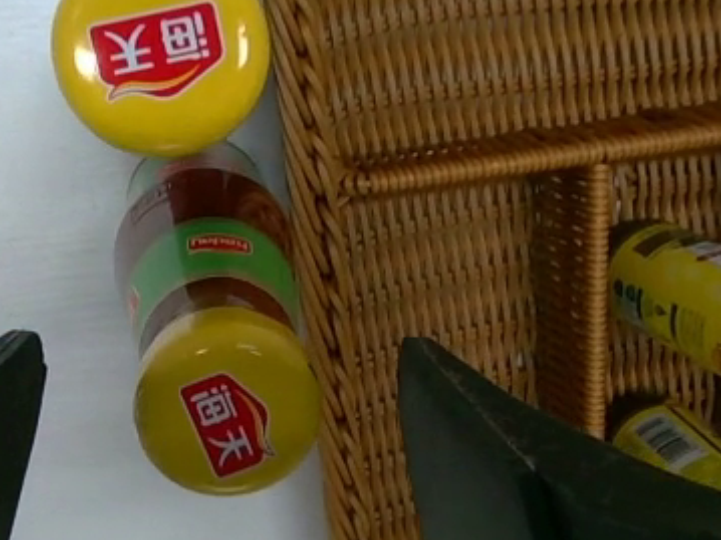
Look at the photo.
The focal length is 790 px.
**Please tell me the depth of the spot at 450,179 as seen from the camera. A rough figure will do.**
Around 26 centimetres

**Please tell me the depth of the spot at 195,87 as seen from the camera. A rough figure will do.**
Around 12 centimetres

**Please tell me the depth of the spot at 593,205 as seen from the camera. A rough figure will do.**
Around 28 centimetres

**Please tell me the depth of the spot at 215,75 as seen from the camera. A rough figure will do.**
Around 12 centimetres

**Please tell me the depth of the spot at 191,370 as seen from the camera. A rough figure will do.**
Around 13 centimetres

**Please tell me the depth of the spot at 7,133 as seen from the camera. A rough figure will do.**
Around 28 centimetres

